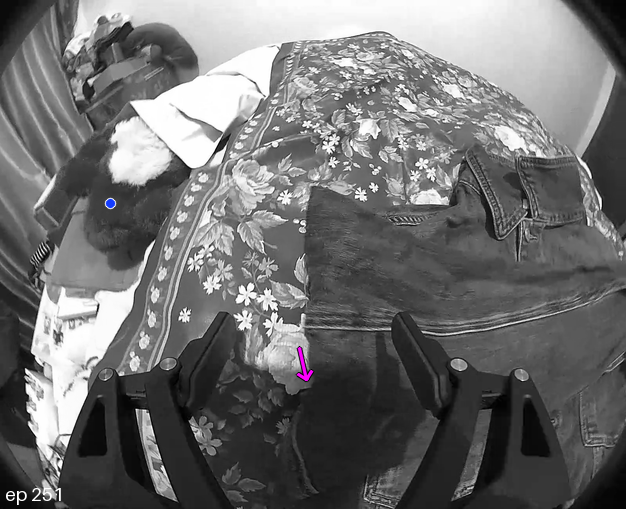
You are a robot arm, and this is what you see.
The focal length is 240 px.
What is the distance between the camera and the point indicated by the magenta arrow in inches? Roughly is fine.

6 inches

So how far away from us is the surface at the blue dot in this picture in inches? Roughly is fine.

9 inches

